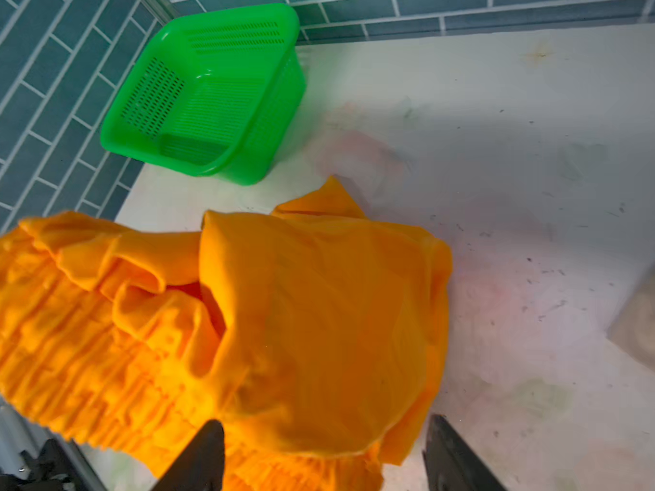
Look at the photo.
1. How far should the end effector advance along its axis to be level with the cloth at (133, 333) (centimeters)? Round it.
~3 cm
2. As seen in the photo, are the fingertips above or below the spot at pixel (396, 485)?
above
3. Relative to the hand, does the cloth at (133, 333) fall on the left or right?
left
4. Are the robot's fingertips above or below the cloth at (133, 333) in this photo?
below
